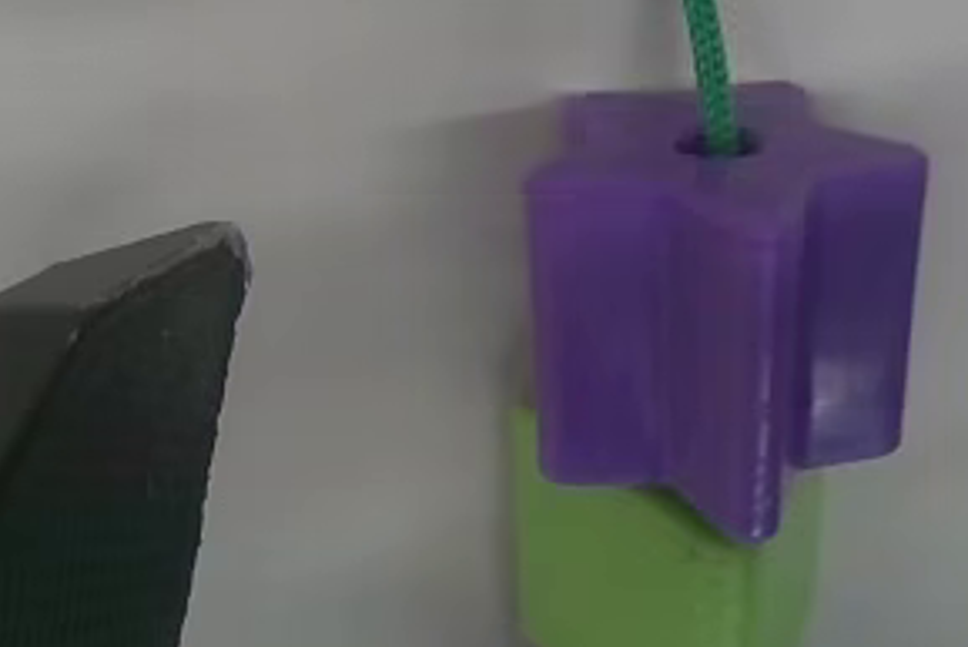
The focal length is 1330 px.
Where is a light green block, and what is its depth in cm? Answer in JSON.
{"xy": [678, 625], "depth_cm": 12.1}
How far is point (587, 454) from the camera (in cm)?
11.1
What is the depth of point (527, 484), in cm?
13.4
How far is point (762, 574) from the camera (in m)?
0.12
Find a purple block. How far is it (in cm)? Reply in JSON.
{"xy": [721, 300], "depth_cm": 10.3}
